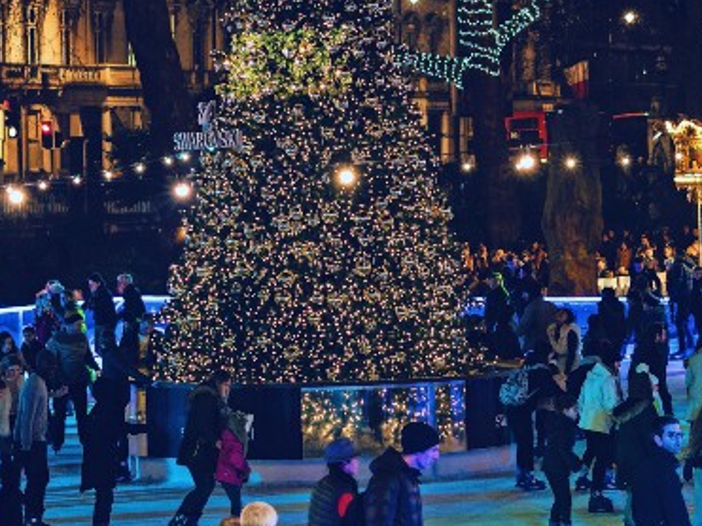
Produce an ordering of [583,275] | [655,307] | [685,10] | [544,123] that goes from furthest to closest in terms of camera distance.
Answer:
[544,123]
[685,10]
[583,275]
[655,307]

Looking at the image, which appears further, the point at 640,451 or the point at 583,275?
the point at 583,275

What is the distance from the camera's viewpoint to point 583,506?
1869 centimetres

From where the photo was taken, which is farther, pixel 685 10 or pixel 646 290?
pixel 685 10

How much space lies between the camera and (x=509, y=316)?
90.4 feet

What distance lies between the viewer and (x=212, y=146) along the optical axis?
22.1 m

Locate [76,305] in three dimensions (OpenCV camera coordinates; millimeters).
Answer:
(-3302, 513, 26721)

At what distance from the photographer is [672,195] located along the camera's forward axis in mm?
55600

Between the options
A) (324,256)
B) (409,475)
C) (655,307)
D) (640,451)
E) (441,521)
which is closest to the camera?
(409,475)

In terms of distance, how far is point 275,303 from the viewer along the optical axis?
21.5m

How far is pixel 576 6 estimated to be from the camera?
57.2 meters

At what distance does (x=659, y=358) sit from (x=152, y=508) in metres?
6.04

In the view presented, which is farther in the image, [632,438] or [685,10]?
[685,10]

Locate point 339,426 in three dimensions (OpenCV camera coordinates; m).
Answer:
(-0.11, 1.54, 20.70)

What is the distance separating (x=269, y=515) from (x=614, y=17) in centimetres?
5060

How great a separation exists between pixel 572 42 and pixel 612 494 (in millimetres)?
42895

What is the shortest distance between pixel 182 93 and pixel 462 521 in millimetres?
21411

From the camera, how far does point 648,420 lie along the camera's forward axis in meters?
14.1

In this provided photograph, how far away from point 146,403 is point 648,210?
33810mm

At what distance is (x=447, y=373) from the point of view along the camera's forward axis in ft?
71.3

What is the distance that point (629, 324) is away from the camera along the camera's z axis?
2765 centimetres

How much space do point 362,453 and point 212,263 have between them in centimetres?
255

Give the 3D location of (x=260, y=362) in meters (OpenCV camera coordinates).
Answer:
(-0.88, 0.97, 21.47)
